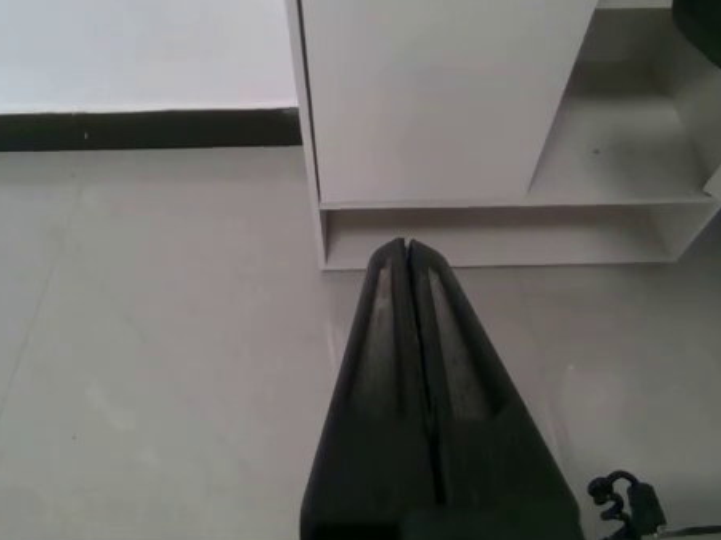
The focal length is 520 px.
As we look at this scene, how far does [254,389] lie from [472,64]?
1.233ft

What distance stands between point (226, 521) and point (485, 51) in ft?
1.522

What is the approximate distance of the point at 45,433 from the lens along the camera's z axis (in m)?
0.522

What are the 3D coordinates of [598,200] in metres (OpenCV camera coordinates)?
(0.249, -0.073, 0.548)

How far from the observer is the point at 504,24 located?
39.5 centimetres

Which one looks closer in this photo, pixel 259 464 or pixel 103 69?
pixel 259 464

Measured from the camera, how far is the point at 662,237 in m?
0.650

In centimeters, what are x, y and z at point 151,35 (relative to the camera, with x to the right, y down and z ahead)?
(-24.8, -27.7, 62.4)

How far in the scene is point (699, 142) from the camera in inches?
22.11

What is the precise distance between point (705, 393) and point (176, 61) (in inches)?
28.33

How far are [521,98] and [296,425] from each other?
375mm

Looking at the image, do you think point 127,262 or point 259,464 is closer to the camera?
point 259,464

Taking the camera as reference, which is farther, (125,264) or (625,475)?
(125,264)

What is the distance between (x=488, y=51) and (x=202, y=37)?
1.231 feet

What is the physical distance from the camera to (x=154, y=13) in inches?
23.80

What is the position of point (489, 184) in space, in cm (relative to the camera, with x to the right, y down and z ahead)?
(13.1, -8.7, 53.3)

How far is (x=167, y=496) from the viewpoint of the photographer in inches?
19.25

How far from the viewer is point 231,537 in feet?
1.543

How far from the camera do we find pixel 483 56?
0.417m

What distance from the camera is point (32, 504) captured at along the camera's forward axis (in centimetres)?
48.4

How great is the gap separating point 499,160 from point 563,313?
0.214 metres
